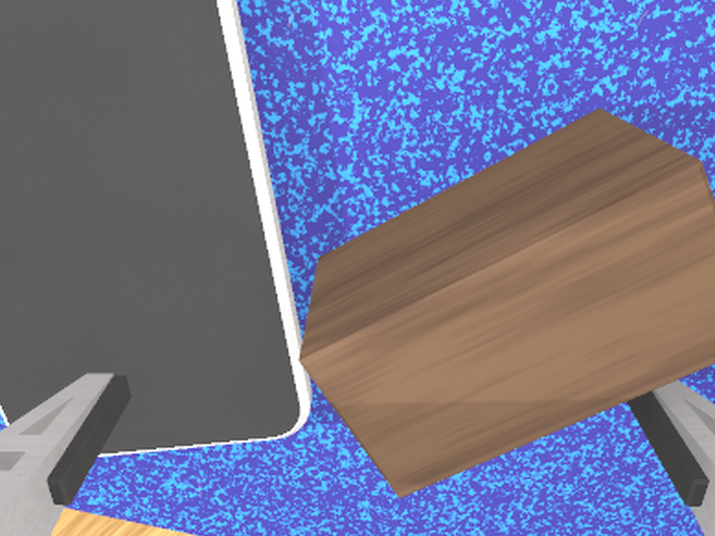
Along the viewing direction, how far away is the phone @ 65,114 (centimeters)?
11.3
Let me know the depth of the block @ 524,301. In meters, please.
0.089
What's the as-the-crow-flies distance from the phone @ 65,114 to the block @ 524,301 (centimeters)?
8.7
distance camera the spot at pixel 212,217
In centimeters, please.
12.1
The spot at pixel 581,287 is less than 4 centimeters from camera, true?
nope
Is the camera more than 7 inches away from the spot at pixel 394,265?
nope
